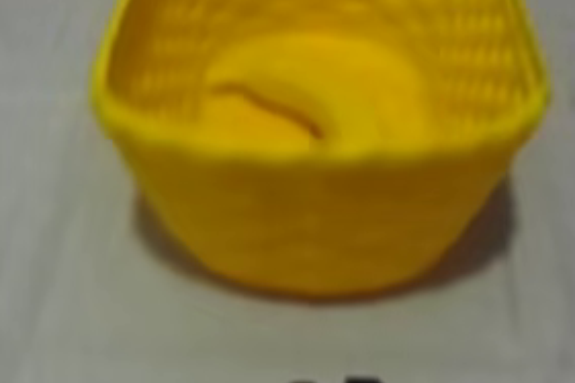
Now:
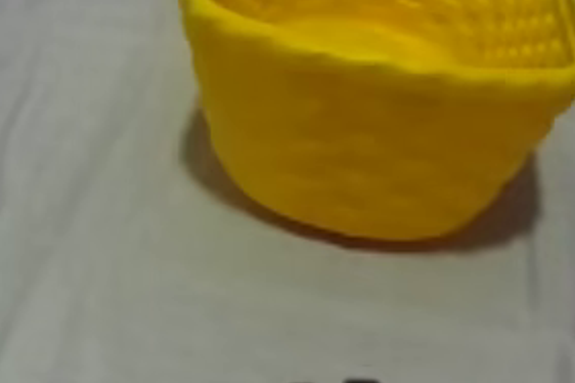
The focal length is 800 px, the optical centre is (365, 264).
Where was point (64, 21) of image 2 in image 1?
[1, 86]
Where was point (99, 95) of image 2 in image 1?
[45, 169]
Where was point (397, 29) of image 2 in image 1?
[345, 35]
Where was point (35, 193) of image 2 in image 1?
out of view
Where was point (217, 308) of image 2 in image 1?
out of view
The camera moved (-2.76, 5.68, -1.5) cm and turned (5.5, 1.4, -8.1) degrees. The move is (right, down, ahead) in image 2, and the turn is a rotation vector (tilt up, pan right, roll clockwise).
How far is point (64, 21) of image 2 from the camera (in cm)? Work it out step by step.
Match in image 1: (1, 86)
Lens distortion: too large to triangulate
Estimated depth ~ 46.1 cm
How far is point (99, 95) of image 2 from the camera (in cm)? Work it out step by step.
Match in image 1: (45, 169)
Lens distortion: too large to triangulate
Estimated depth ~ 41.6 cm
